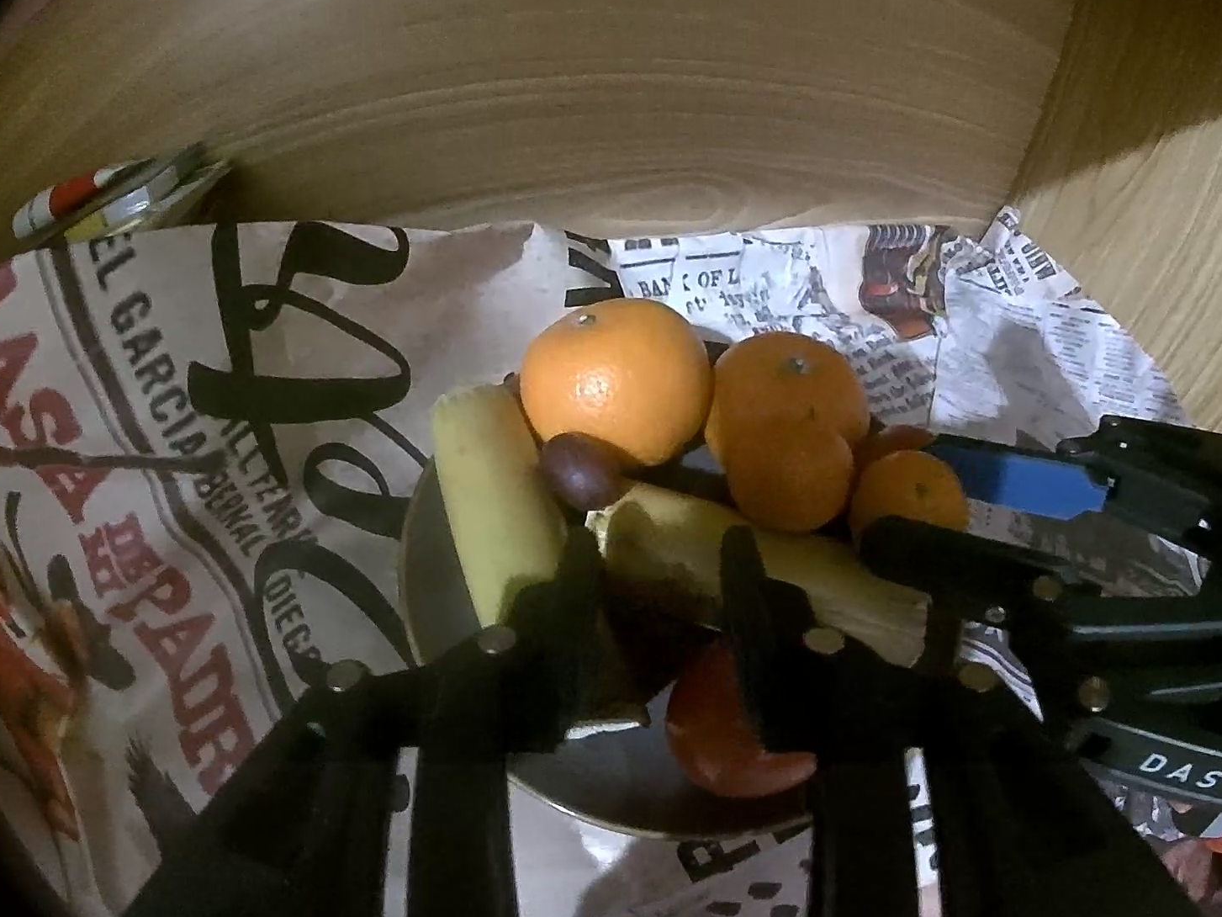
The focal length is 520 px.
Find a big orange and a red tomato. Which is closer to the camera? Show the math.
Big orange: pixel (621, 374), depth ≈ 15.8 cm
Red tomato: pixel (711, 735), depth ≈ 10.0 cm
Depths: 10.0 < 15.8
Closer: red tomato
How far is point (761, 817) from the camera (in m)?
0.101
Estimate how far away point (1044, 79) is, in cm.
24.4
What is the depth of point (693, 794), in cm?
10.8
